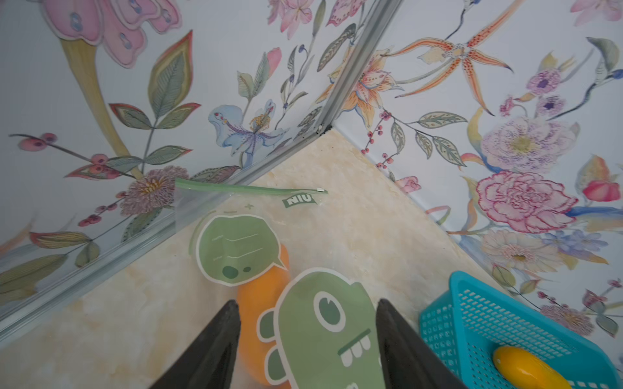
Subtracting the depth of point [201, 236] from that of point [433, 335] gives 44 millimeters.
Subtracting the depth of point [97, 56] from that of point [552, 198] gives 263 millimeters.
Subtracting the depth of point [78, 138] from that of point [496, 359] gives 202 millimeters.
The z-distance from the camera to point [546, 351] is 392 millimeters.
